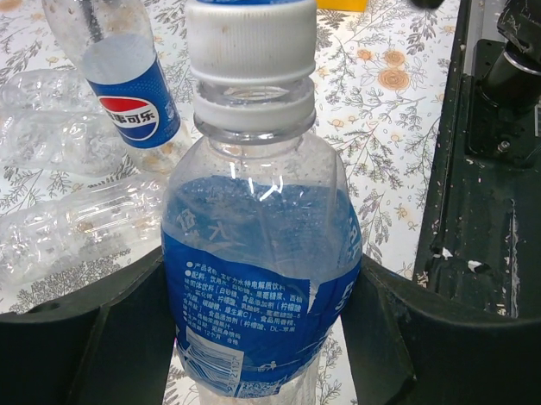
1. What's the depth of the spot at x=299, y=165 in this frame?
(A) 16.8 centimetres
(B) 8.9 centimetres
B
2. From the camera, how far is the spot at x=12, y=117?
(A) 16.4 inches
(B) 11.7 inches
A
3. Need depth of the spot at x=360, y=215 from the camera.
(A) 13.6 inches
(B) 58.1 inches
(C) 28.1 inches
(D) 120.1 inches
A
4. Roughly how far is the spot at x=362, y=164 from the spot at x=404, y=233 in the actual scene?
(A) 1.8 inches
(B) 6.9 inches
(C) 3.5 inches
C
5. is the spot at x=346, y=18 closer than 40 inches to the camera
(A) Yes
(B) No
A
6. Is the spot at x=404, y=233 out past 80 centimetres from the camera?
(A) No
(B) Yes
A
